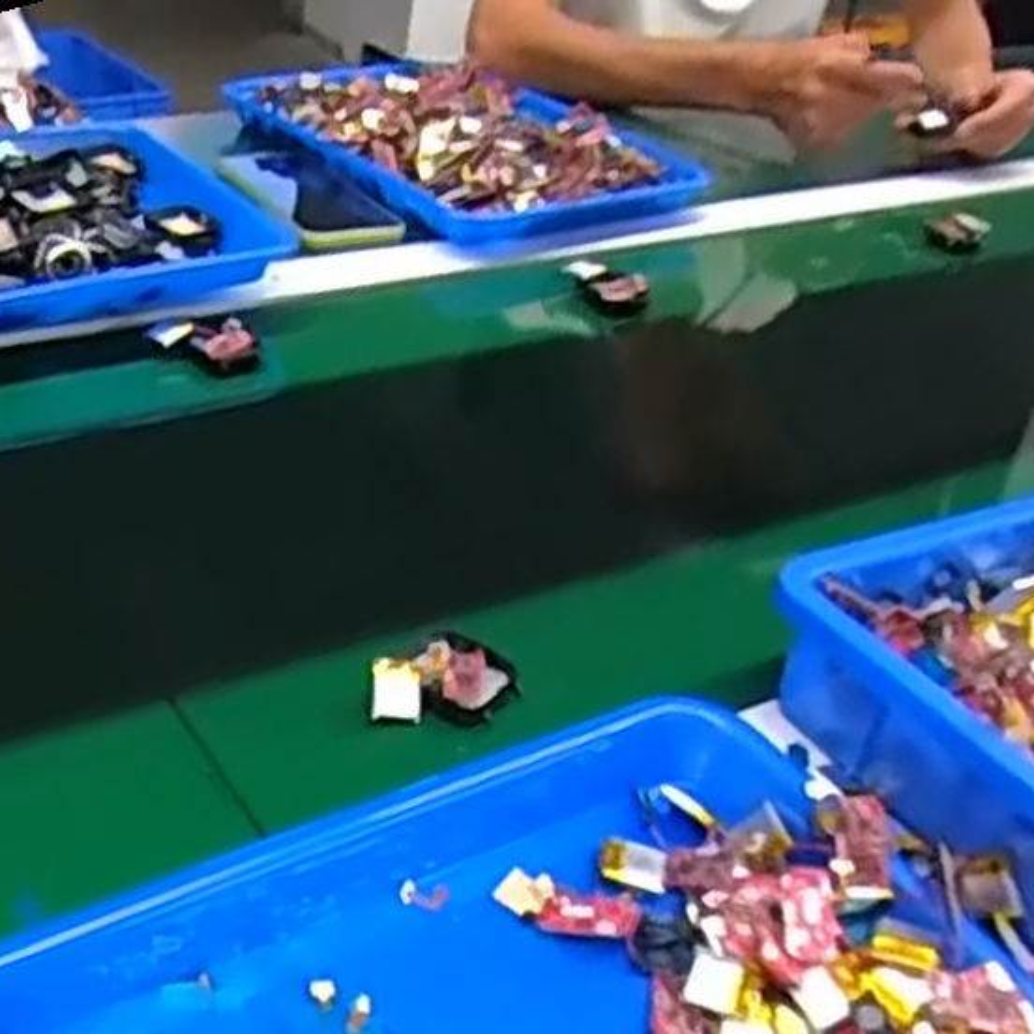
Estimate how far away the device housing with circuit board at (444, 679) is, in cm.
53.2
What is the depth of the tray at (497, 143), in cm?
100.0
